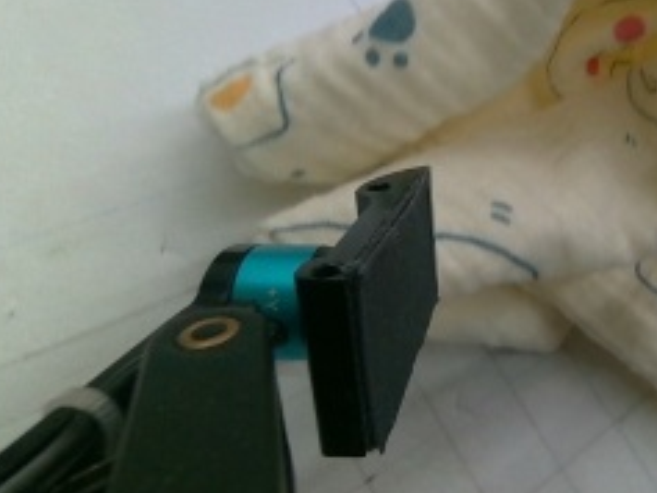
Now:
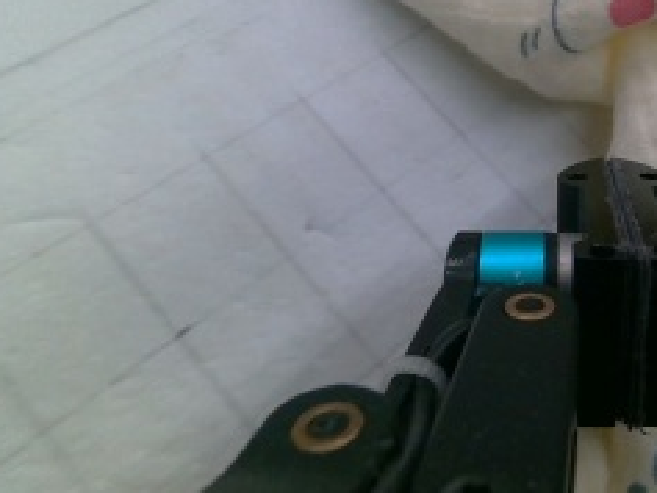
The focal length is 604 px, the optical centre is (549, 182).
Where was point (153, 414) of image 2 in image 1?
out of view
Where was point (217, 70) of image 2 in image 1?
hidden
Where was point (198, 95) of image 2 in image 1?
hidden
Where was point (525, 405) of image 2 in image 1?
on the gripper
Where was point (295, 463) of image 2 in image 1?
on the gripper
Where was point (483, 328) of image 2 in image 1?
on the gripper
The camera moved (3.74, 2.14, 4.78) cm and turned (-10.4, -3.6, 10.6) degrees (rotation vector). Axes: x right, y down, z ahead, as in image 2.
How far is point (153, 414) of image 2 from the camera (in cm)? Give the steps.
Match in image 1: out of view, so can't triangulate
Depth by eye ≈ 8.8 cm
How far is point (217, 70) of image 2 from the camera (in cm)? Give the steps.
Match in image 1: hidden, so can't triangulate
Depth by eye ≈ 11.3 cm
